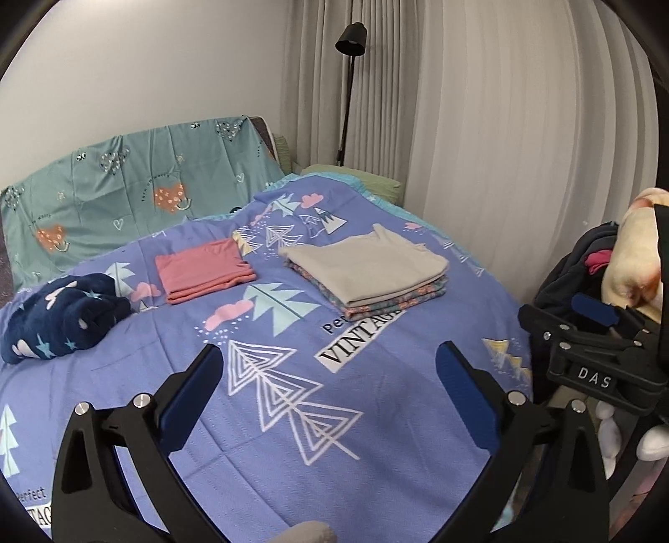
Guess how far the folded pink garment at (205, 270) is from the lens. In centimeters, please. 57.3 centimeters
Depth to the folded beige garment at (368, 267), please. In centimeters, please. 42.5 centimeters
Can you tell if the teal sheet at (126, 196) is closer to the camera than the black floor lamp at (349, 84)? Yes
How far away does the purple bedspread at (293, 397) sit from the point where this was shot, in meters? 0.269 meters
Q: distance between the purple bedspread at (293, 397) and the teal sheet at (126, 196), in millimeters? 1036 millimeters
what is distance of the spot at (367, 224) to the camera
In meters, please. 0.785 meters
